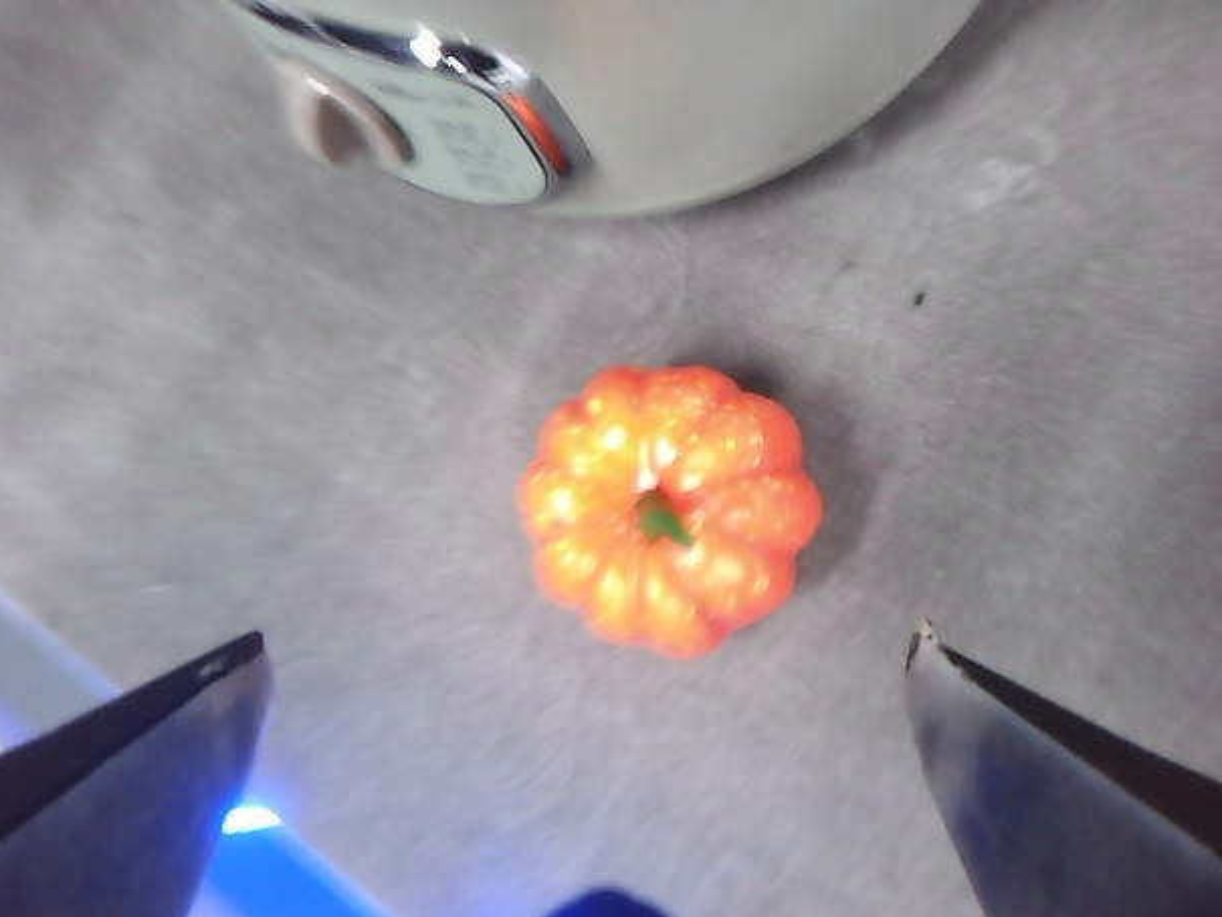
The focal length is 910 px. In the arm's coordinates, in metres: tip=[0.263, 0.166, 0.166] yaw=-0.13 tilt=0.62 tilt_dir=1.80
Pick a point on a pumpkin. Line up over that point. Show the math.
Pumpkin: at (671, 505)
Where the gripper would land: (707, 665)
Error right in the picture ≈ -0.005 m
Error up in the picture ≈ 0.043 m
Picture right, in the arm's axes = (cos(yaw), sin(yaw)) = (cos(-0.13), sin(-0.13)) = (0.992, -0.130)
Picture up, in the arm's axes = (-sin(yaw), cos(yaw)) = (0.130, 0.992)
Move = error right · picture right + error up · picture up = -0.005 · (0.992, -0.130) + 0.043 · (0.130, 0.992) = (0.001, 0.043) m
Goal = tip + move = (0.263, 0.166) + (0.001, 0.043) = (0.264, 0.209) m
Length of the move = √(0.001² + 0.043²) = 0.043 m
Lined up already (within 0.02 m)? 0.043 ≥ 0.02, so no
